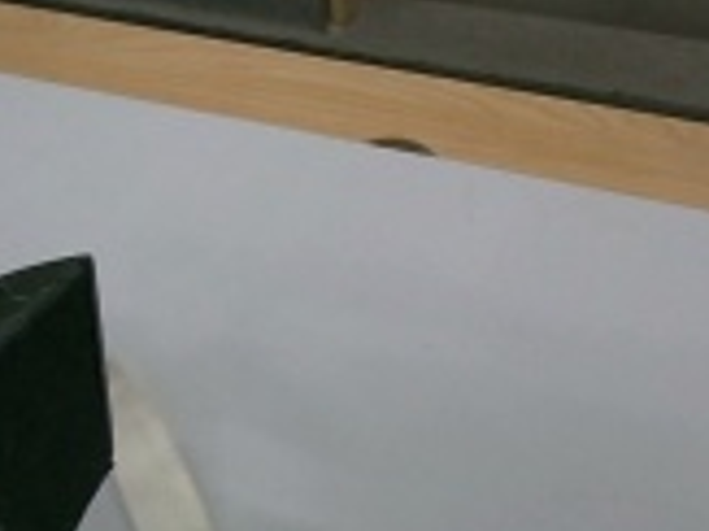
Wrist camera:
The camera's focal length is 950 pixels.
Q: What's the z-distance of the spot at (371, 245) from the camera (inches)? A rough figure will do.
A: It's roughly 16 inches from the lens.
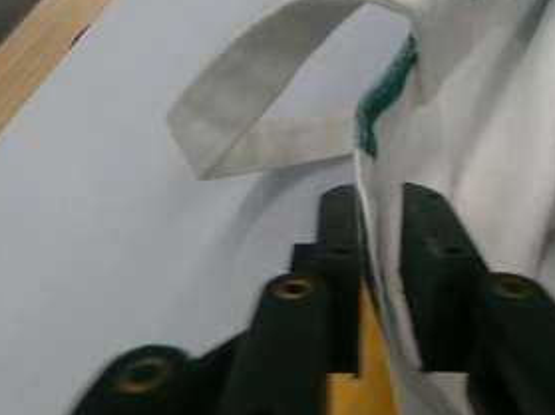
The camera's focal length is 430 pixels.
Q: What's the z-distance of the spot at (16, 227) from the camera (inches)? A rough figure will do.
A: It's roughly 11 inches from the lens.
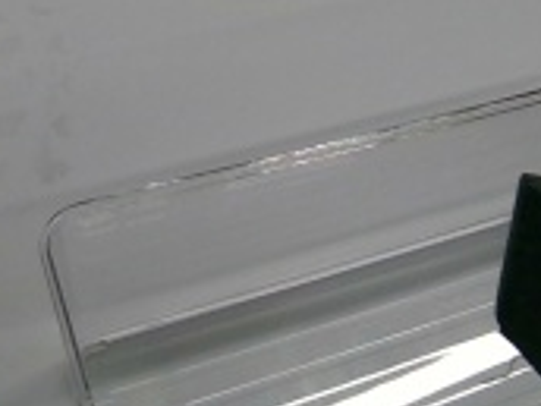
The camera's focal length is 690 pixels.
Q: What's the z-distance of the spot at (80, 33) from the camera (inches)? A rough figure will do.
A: It's roughly 11 inches from the lens.
